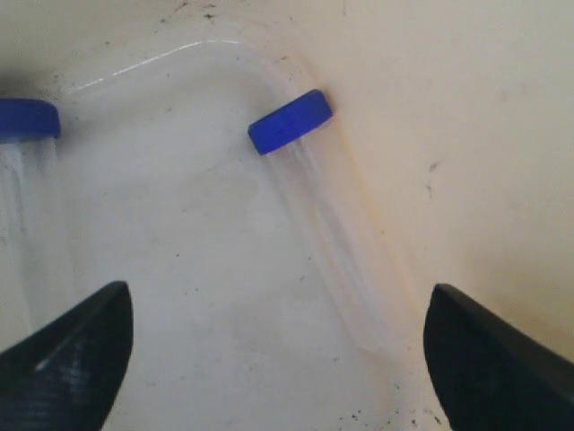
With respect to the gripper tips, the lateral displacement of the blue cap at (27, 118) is 3.6 in left.
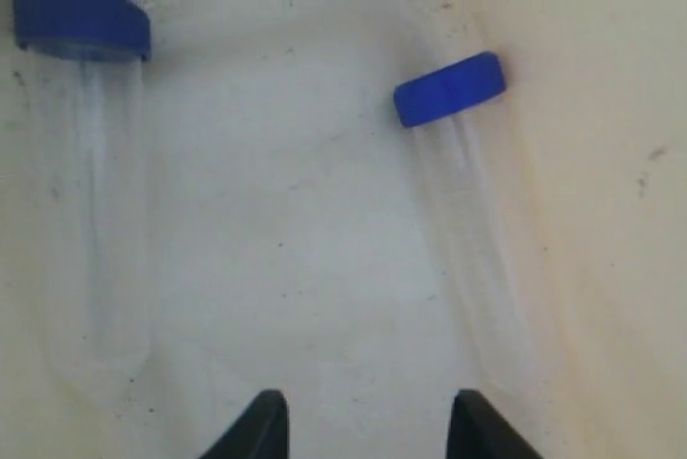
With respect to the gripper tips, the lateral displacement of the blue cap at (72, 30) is 3.0 in left.
